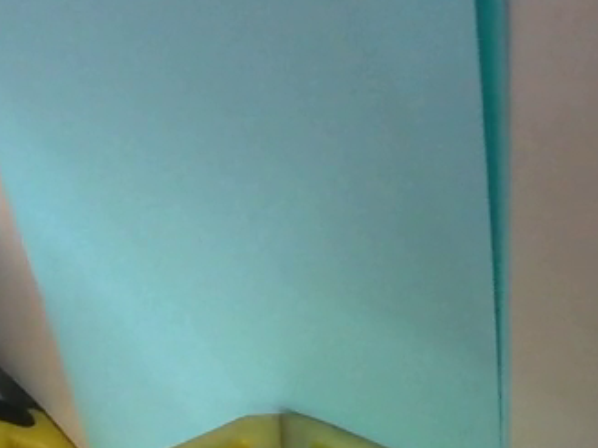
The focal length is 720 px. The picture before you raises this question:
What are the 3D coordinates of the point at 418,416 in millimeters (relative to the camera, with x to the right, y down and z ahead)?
(12, 20, 75)

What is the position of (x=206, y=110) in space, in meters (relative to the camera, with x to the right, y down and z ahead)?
(-0.010, -0.012, 0.077)

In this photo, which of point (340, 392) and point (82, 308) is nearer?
point (340, 392)

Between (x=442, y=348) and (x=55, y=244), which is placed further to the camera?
(x=55, y=244)

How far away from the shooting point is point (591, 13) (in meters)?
0.046

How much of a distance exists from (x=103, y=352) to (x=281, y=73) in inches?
3.18

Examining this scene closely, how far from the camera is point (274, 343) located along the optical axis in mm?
88

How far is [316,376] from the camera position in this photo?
0.085 metres

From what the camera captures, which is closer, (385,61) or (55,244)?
(385,61)

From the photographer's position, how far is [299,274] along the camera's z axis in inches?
3.08

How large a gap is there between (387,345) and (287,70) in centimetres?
2.9

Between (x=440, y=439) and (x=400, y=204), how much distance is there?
2.6cm

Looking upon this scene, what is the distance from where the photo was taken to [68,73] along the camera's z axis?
96 millimetres

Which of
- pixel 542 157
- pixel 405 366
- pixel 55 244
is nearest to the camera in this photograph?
pixel 542 157

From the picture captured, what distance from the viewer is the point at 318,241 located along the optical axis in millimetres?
74

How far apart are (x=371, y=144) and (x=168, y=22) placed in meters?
0.028

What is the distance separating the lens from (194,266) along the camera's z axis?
93 millimetres

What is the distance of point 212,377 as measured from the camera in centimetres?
10.3

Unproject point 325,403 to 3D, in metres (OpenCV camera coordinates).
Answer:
(0.003, 0.021, 0.086)

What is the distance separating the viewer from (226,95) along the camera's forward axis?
7.3 cm

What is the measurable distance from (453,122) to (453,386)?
27 mm

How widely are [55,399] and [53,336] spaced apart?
25mm

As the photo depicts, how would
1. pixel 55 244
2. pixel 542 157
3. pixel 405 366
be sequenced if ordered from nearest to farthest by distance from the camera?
pixel 542 157
pixel 405 366
pixel 55 244
